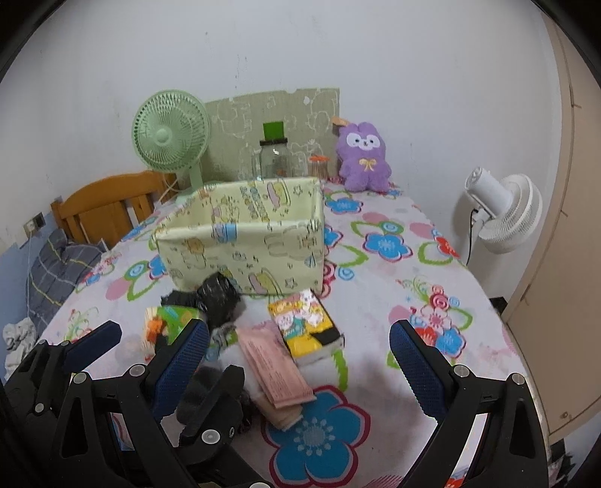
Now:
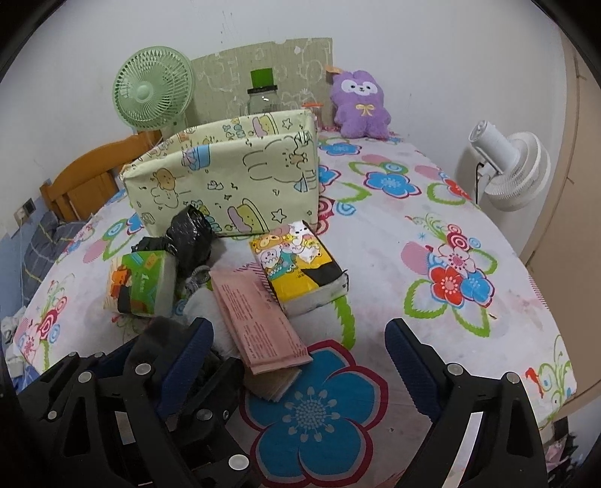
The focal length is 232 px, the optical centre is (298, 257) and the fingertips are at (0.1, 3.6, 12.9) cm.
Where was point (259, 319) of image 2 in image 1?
[278, 369]
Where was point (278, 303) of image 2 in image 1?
[291, 357]
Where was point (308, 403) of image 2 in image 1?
[312, 428]
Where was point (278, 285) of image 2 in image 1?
[292, 344]
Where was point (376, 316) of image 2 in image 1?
[364, 368]
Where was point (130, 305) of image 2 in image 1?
[167, 351]
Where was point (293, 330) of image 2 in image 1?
[302, 377]
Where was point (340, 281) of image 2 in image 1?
[338, 341]
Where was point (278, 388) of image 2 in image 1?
[291, 418]
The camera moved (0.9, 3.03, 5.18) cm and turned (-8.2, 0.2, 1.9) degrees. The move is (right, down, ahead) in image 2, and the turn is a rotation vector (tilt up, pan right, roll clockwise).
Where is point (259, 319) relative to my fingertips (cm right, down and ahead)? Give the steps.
Match in image 1: (278, 369)
Lens distortion: small
With the camera's turn undone = (278, 369) rotated by (8.2, -0.2, -1.9) degrees = (281, 331)
Shift in x = 281 - 259 = 22 px
Pixels from centre = 281 - 298 = -17 px
Depth = (focal length * move right - pixels from centre * move ahead) / shift = (232 * 0.9 - (-17) * 5.18) / 22 = (208.8 - (-88.06)) / 22 = 296.86 / 22 = 13.5 cm
Right of the camera ~ -2.3 cm
Down from the camera ~ 3.8 cm
From the fingertips = (right, down, depth) - fingertips = (-2.3, 3.8, 13.5) - (0.1, 3.6, 12.9) = (-2.4, 0.2, 0.6) cm
Between the fingers? maybe
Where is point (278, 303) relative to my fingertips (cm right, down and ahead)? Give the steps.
Match in image 1: (291, 357)
Lens distortion: too large to triangulate
Estimated depth ~ 15.5 cm
Right of the camera = (x - centre x) * depth / focal length = (278 - 298) * 15.5 / 232 = -1.3 cm
Down from the camera = (y - centre y) * depth / focal length = (303 - 257) * 15.5 / 232 = 3.1 cm
From the fingertips = (right, down, depth) - fingertips = (-1.3, 3.1, 15.5) - (0.1, 3.6, 12.9) = (-1.4, -0.5, 2.6) cm
Between the fingers? no
